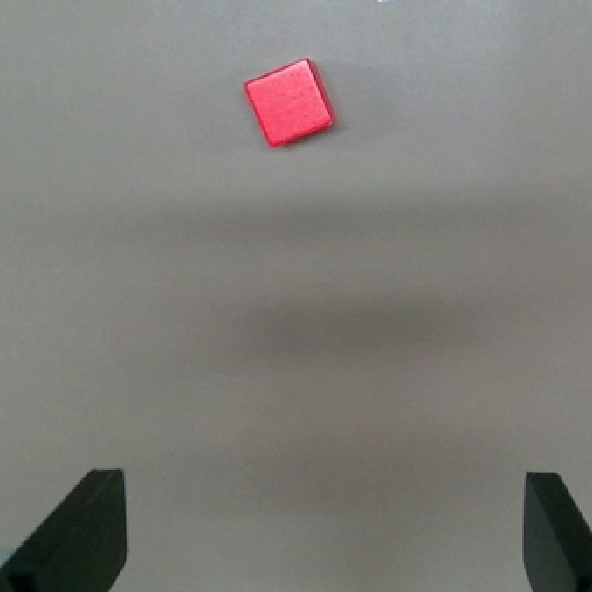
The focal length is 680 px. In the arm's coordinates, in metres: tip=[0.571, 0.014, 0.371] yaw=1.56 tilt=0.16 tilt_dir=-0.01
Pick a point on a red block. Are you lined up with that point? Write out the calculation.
Red block: pixel (289, 100)
Where the gripper would land: (356, 191)
Offset right in the picture ~ -0.044 m
Offset up in the picture ~ 0.075 m
Picture right, in the arm's axes = (cos(yaw), sin(yaw)) = (cos(1.56), sin(1.56)) = (0.011, 1.000)
Picture up, in the arm's axes = (-sin(yaw), cos(yaw)) = (-1.000, 0.011)
Move = offset right * picture right + offset up * picture up = -0.044 * (0.011, 1.000) + 0.075 * (-1.000, 0.011) = (-0.075, -0.043) m
New position = tip + move = (0.571, 0.014) + (-0.075, -0.043) = (0.496, -0.029) m
Distance to move = sqrt((-0.075)**2 + (-0.043)**2) = 0.086 m
Lined up (within 0.02 m)? 0.086 >= 0.02, so no
